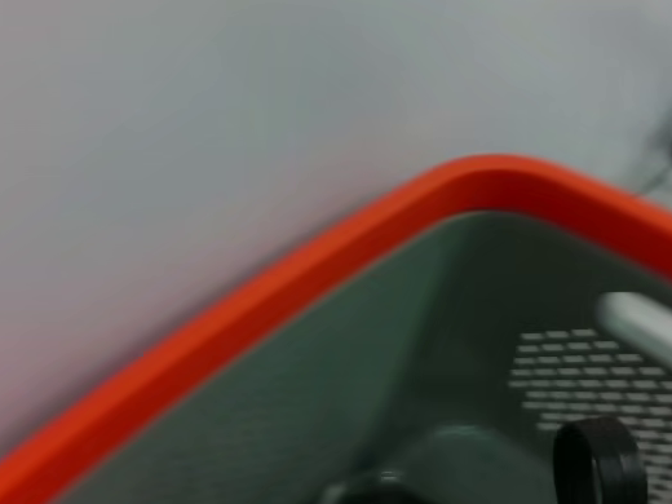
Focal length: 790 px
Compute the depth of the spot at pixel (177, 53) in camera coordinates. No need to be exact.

22cm

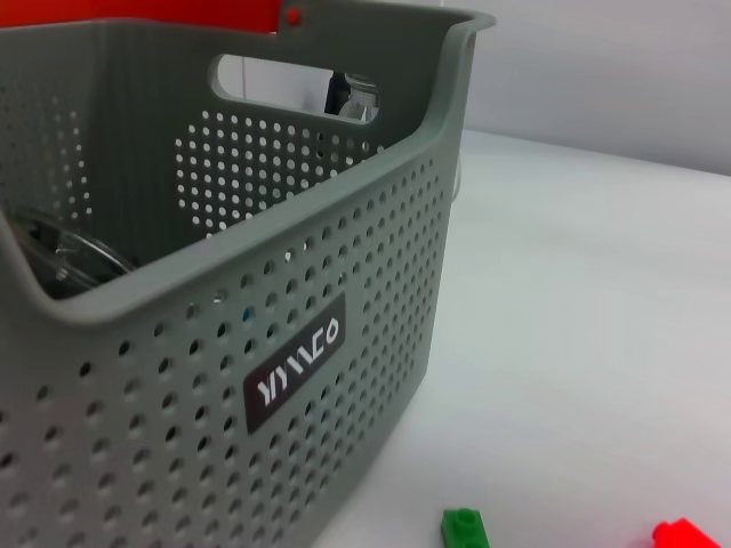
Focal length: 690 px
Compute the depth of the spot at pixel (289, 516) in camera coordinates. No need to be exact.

25cm

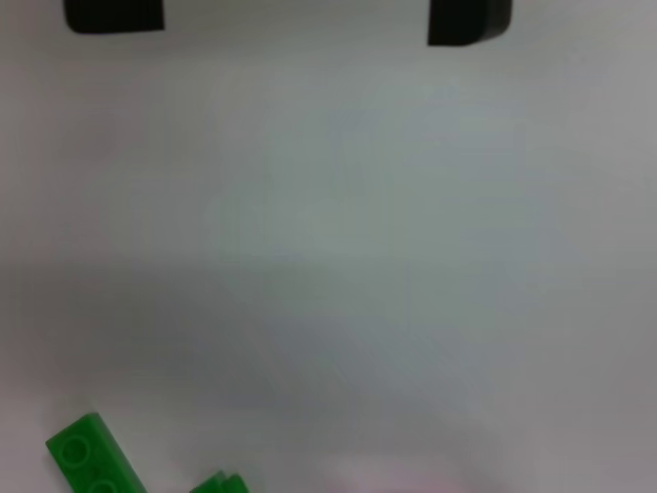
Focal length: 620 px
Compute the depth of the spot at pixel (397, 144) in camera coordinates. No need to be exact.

23cm

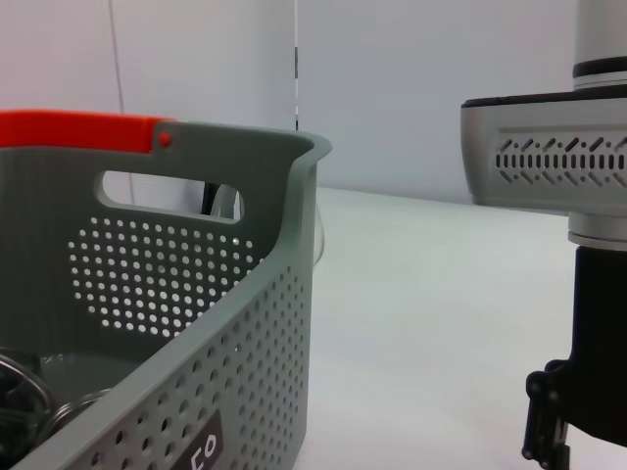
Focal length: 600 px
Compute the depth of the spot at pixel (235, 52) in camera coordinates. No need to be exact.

76cm

